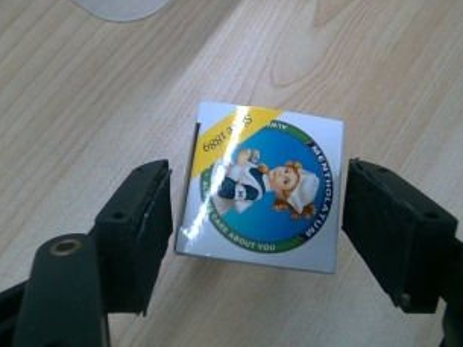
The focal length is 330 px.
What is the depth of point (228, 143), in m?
0.085
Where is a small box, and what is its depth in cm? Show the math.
Position in the image: (260, 218)
Endpoints: (254, 263), (274, 110)
Span in the image = √((274 − 254)² + (263 − 110)²) = 154 px
Actual span ≈ 4.4 cm
Depth = focal length × actual span ÷ span in the image = 330 × 4.4 ÷ 154 = 9.4 cm
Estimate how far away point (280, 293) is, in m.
0.145
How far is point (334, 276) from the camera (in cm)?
14.7
